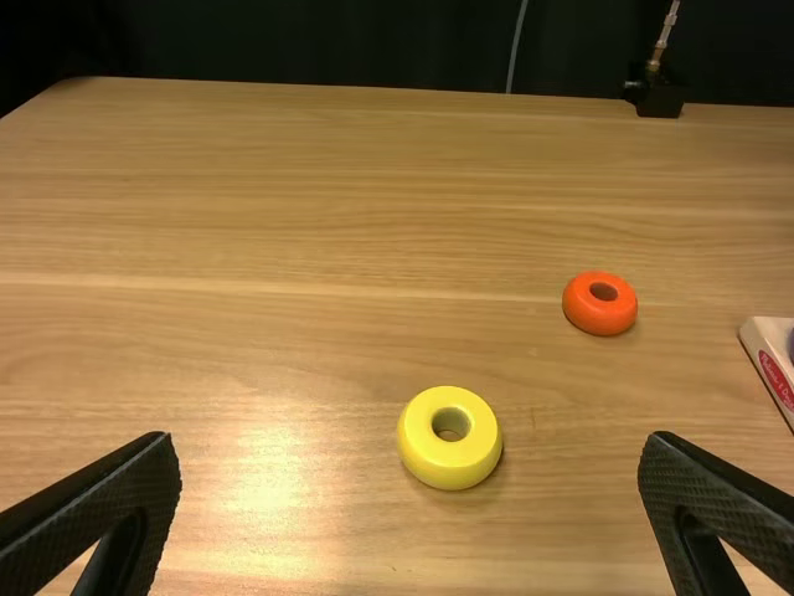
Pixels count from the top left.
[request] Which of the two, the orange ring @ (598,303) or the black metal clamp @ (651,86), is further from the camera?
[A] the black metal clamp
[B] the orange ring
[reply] A
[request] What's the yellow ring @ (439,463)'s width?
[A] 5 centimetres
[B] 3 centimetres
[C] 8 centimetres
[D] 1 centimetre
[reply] A
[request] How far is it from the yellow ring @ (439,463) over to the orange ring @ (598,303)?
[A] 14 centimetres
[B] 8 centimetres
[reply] A
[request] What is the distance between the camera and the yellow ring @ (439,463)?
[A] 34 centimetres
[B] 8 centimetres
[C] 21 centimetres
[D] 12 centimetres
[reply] C
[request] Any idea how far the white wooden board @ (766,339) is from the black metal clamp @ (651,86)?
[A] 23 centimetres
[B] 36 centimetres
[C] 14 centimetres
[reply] B
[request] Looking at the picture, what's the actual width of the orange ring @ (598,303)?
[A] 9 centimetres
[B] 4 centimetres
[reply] B
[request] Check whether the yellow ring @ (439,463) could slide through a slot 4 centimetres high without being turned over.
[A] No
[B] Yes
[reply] B
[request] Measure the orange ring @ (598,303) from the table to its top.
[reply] 2 centimetres.
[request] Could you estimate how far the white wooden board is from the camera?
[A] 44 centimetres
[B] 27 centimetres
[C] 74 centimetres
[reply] B
